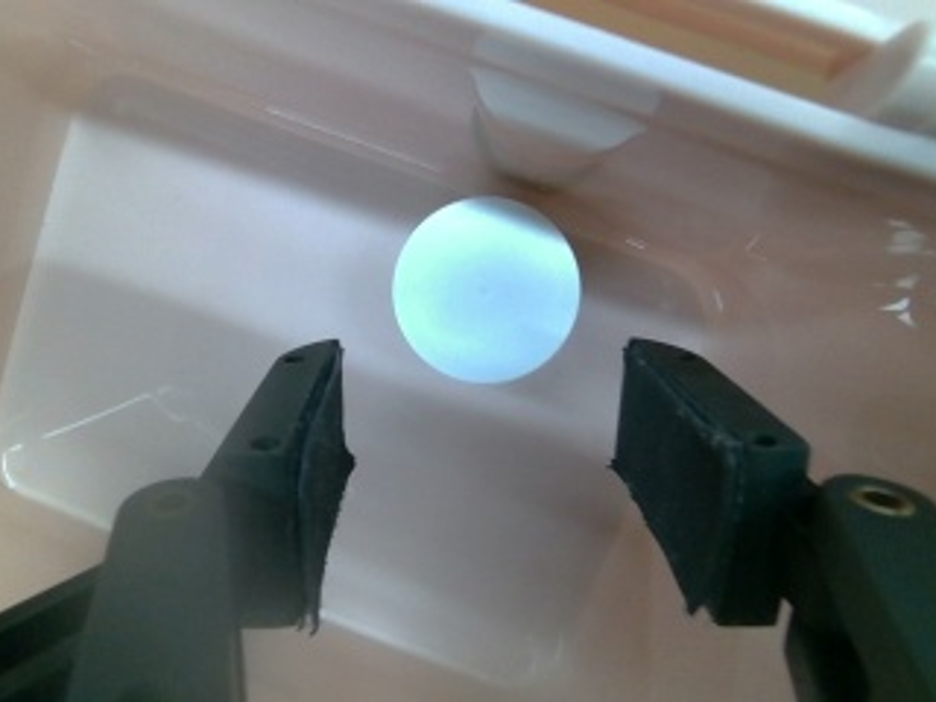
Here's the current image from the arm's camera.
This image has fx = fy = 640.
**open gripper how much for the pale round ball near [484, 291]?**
Something like 4.0 centimeters.

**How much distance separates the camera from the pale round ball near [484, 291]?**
The depth is 13.6 centimeters.

